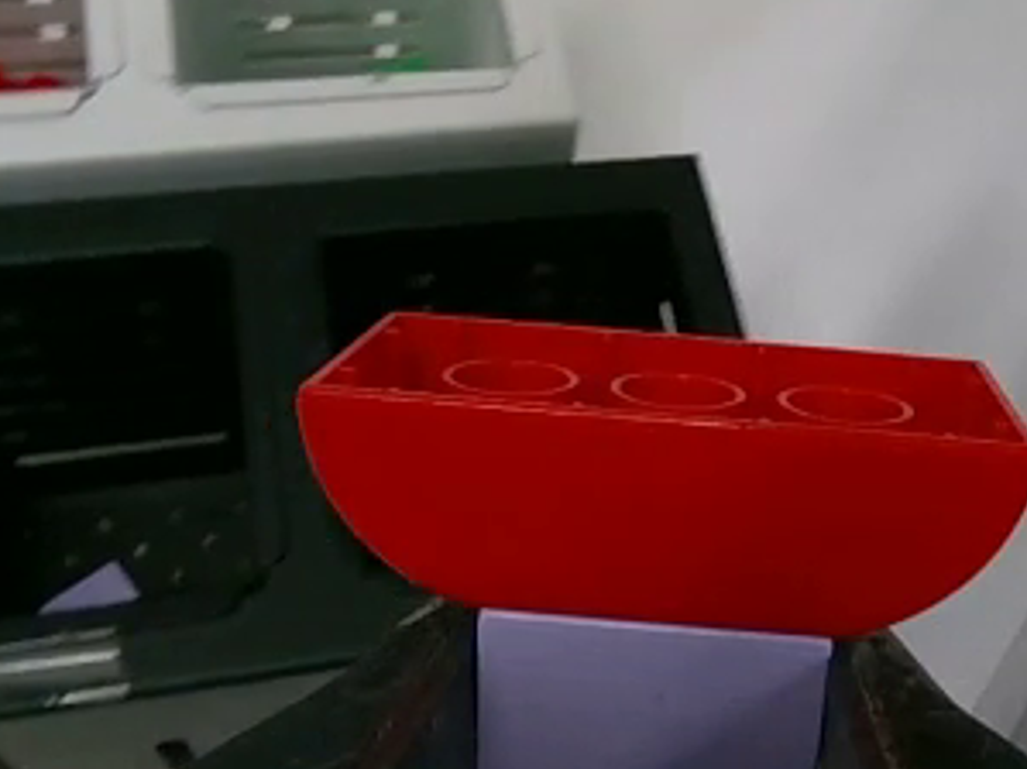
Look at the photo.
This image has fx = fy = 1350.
Question: How much distance separates the camera from the red lego seen at (568, 472), in mm? Leave out the unit.
Answer: 115

Question: From the image, estimate how long the red lego seen at (568, 472) really is. (Unit: mm) Leave out the unit.
Answer: 62

